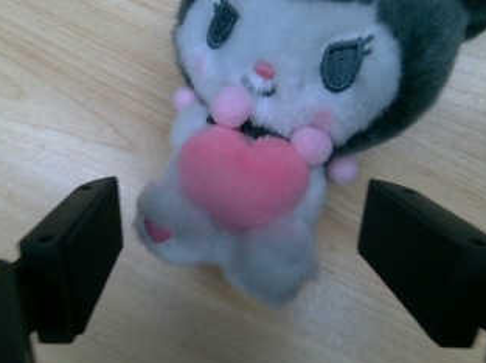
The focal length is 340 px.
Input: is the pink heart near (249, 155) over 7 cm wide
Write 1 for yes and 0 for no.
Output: 0
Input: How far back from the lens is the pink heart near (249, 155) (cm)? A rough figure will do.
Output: 8 cm.
